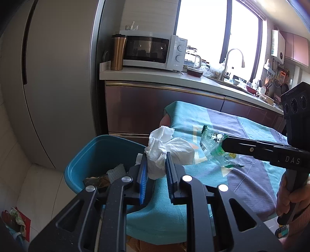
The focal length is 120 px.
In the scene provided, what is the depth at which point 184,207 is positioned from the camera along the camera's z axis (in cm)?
14.8

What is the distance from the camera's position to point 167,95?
2.064 ft

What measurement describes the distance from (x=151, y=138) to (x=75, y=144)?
0.694 meters

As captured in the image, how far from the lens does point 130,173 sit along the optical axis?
0.090 m

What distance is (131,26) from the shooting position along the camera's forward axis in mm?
664

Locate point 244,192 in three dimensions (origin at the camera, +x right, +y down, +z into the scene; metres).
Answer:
(0.183, 0.139, 0.167)

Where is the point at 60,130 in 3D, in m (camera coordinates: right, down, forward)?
(-0.562, 0.027, 0.540)

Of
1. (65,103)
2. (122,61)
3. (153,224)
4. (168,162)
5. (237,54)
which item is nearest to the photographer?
(168,162)

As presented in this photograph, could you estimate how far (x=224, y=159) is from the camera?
5.35 inches

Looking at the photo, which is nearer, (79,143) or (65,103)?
(65,103)

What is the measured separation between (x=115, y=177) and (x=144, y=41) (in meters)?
0.741

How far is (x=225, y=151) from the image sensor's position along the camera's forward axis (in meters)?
0.128

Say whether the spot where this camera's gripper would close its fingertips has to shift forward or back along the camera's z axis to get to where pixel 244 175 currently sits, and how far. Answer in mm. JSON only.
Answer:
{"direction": "forward", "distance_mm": 73}

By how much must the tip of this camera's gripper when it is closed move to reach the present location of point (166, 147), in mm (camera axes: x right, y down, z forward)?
(12, -12, 0)

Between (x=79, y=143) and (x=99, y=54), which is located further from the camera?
(x=79, y=143)

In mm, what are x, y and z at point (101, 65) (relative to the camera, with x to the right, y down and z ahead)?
(-266, -295, 485)

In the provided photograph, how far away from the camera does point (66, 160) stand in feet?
2.228

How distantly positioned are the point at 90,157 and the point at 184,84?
21.91 inches

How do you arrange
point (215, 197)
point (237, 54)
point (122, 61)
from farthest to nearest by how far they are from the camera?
point (237, 54)
point (122, 61)
point (215, 197)

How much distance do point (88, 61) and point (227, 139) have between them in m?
0.538

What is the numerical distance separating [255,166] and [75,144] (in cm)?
86.1

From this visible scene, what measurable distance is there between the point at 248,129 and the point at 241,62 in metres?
0.863

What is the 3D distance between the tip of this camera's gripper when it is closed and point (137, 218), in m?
0.114

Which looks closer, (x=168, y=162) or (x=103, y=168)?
(x=168, y=162)

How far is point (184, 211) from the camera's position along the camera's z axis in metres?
0.142

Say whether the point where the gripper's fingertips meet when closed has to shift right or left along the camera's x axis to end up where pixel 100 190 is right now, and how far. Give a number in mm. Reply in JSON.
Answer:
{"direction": "left", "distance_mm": 39}

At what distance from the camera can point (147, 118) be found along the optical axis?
2.262 ft
